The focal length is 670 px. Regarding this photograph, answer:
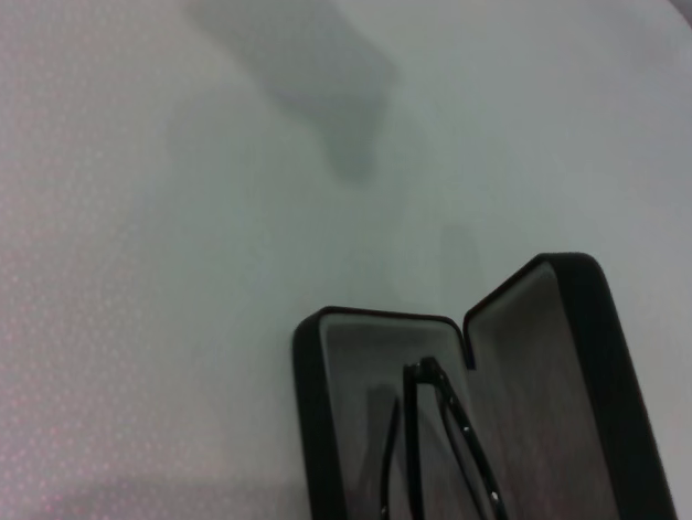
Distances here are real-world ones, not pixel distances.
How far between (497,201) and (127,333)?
17.4 centimetres

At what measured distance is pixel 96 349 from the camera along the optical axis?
0.516 feet

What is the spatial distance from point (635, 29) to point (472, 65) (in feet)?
0.750

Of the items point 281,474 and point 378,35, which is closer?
point 281,474

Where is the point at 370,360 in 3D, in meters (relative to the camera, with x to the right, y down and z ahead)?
(0.007, 0.030, 0.198)

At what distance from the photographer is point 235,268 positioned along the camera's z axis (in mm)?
189

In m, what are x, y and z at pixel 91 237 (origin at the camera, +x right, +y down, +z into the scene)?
(-0.063, -0.005, 0.166)

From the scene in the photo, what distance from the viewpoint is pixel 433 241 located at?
0.815 ft

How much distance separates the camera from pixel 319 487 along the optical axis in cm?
17.5

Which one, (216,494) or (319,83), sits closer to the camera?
(216,494)

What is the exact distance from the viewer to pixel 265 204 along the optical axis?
0.669ft

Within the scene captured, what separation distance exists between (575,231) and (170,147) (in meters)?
0.206

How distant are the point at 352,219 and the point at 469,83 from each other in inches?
4.56

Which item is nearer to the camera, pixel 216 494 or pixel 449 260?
pixel 216 494

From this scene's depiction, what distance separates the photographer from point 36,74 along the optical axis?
0.173 meters

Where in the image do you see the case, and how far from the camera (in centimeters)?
[322,416], 18.1 centimeters

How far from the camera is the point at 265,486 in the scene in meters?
0.172

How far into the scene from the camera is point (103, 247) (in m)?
0.167
